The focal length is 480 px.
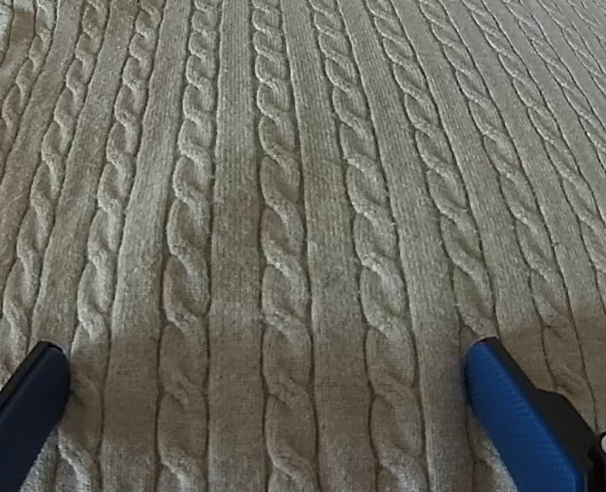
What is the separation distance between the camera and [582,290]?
5.18 inches

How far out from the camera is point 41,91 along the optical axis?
160mm

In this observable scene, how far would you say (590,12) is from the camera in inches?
9.38

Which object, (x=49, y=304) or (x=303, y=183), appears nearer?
(x=49, y=304)

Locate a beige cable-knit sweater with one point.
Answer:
(288, 147)

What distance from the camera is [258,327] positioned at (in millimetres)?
120

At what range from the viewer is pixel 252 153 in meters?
0.151

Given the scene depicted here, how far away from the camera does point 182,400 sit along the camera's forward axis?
4.29 inches

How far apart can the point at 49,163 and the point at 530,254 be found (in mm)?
161

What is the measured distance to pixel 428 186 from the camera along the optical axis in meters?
0.150

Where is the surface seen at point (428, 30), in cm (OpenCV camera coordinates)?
(6.0, -9.8, 19.8)

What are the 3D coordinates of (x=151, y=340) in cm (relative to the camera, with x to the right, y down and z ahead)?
(-3.8, 2.5, 11.6)

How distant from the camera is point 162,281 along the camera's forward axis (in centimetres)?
12.6

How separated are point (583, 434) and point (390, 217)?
0.281ft

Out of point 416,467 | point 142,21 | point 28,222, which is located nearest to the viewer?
point 416,467

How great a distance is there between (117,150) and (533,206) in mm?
141

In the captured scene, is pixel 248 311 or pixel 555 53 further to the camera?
pixel 555 53

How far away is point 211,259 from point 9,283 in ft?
0.200
